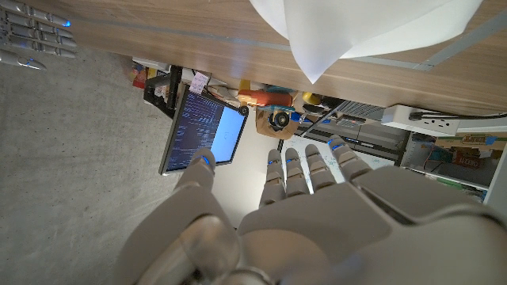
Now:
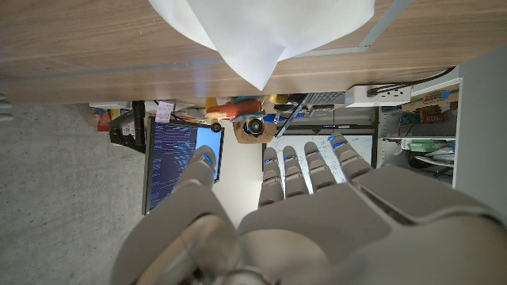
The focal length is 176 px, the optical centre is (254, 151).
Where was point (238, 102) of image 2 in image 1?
[270, 91]
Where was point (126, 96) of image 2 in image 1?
[167, 59]
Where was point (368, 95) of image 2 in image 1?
[410, 118]
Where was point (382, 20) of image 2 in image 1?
[459, 41]
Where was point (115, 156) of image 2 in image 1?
[142, 113]
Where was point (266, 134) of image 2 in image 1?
[286, 131]
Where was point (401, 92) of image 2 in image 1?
[447, 123]
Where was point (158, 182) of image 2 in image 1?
[179, 148]
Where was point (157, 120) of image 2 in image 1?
[190, 89]
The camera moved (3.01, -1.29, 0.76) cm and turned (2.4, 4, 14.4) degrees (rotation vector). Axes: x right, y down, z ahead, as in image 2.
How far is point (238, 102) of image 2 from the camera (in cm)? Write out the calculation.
In image 1: (270, 91)
Lens distortion: small, but non-square pixels can throw off triangulation
Estimated depth ~ 74.8 cm
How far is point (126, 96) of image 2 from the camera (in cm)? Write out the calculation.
In image 1: (167, 59)
Lens distortion: small, but non-square pixels can throw off triangulation
Estimated depth ~ 62.0 cm
